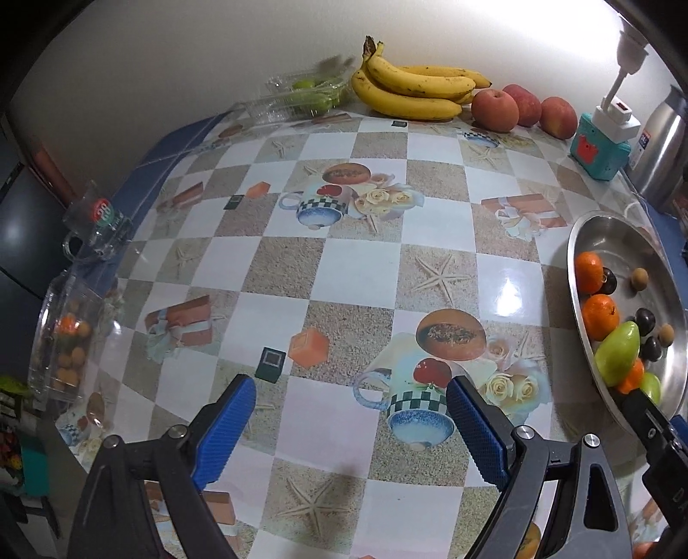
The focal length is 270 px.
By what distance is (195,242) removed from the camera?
10.31 inches

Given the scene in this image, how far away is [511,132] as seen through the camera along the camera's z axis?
0.285 metres

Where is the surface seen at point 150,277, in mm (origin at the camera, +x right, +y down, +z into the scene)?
(-240, -32, 254)

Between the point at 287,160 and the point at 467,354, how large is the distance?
0.983ft

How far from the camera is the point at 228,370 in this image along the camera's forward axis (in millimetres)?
192

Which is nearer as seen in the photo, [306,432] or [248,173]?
[306,432]

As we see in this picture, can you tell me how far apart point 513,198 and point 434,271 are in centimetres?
14.0

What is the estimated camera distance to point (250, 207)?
268 mm

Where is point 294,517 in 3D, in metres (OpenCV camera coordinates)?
(-0.038, 0.152, 0.139)

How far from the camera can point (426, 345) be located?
0.596 ft

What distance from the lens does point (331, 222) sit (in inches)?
9.51

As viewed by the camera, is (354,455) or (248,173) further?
(248,173)

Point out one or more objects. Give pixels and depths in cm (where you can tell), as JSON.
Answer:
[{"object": "basin", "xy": [576, 275]}, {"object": "bare chequered vinyl tablecloth", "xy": [356, 267], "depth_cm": 21.7}, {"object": "glass mug", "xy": [97, 221]}]

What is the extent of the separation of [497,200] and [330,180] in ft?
0.597

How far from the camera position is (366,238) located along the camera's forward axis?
228 millimetres

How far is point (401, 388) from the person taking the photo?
170 millimetres

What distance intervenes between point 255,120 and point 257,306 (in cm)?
39.1

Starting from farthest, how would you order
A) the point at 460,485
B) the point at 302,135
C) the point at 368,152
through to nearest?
the point at 302,135
the point at 368,152
the point at 460,485
